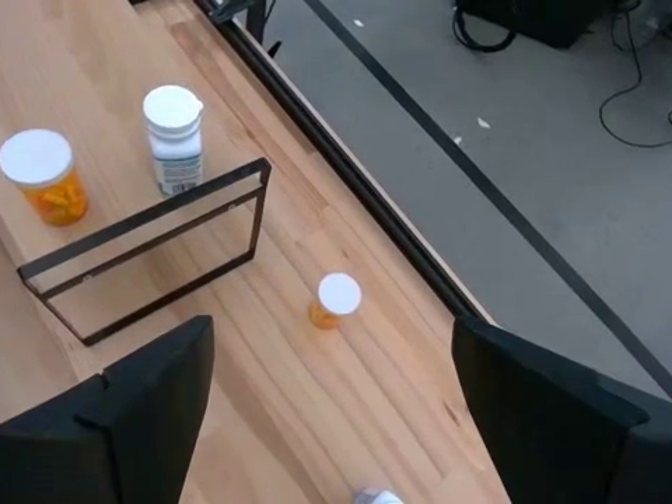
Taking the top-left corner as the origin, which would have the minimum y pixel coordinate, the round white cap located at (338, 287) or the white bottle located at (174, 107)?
the white bottle
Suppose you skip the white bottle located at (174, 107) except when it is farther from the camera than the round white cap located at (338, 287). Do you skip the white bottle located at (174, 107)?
yes
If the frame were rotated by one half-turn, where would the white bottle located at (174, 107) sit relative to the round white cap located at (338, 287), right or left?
right
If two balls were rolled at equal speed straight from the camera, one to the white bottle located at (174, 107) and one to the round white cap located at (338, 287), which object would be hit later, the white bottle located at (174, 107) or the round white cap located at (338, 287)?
the round white cap
